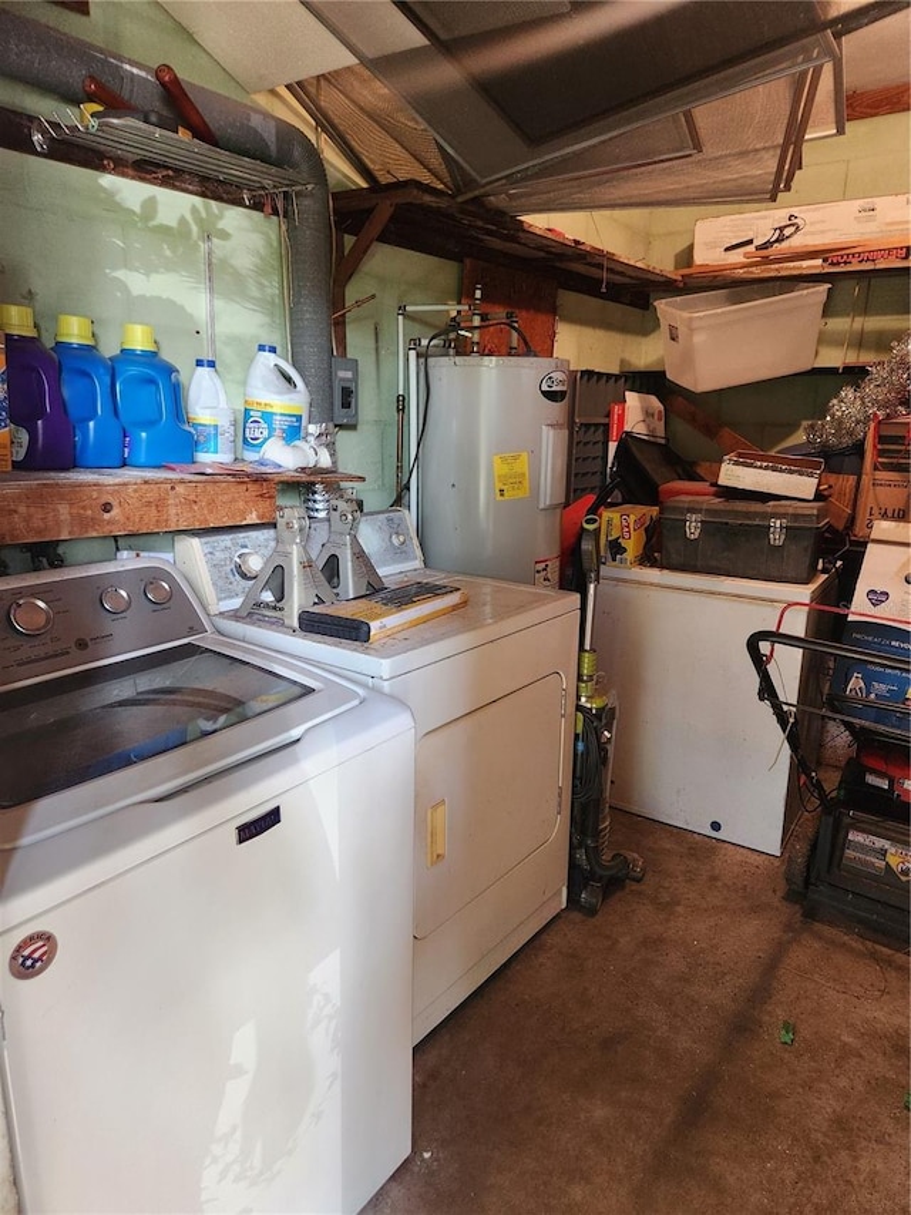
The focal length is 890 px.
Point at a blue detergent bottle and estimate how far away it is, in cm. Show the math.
Location: (88, 395)
Opposite edges: (69, 314), (106, 467)
Span in the image = √((106 − 69)² + (467 − 314)²) = 157 px
True span ≈ 31.0 cm
Depth = focal length × true span / span in the image = 890 × 31.0 / 157 = 175.7 cm
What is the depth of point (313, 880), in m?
1.31
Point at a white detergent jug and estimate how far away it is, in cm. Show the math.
Location: (272, 402)
Opposite edges: (261, 457), (274, 346)
Span in the image = √((274 − 261)² + (457 − 346)²) = 112 px
True span ≈ 25.4 cm
Depth = focal length × true span / span in the image = 890 × 25.4 / 112 = 201.8 cm
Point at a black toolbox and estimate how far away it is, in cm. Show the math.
Location: (742, 537)
Opposite edges: (661, 533), (820, 541)
Span in the image = √((820 − 661)² + (541 − 533)²) = 159 px
True span ≈ 45.0 cm
Depth = focal length × true span / span in the image = 890 × 45.0 / 159 = 251.9 cm
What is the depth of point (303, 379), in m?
2.09
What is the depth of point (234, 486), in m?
1.79
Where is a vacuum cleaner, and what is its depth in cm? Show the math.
Location: (594, 757)
Opposite edges: (588, 514), (594, 913)
Span in the image = √((594 − 588)² + (913 − 514)²) = 399 px
True span ≈ 100.4 cm
Depth = focal length × true span / span in the image = 890 × 100.4 / 399 = 223.9 cm
